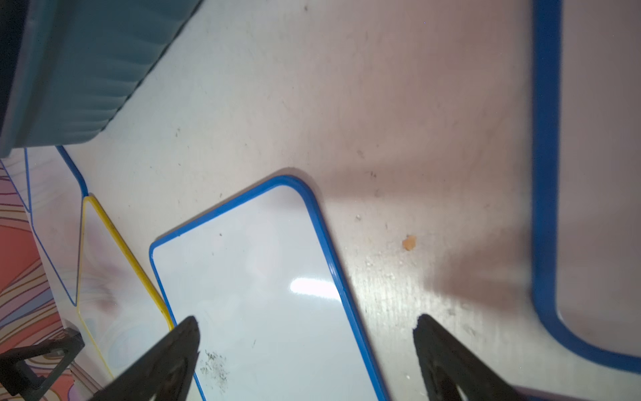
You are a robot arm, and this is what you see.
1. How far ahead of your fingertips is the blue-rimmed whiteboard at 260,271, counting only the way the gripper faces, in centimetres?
6.7 centimetres
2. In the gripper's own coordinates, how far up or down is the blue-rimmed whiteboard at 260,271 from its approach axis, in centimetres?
down by 3.3 centimetres
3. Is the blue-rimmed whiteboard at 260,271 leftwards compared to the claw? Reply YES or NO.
YES
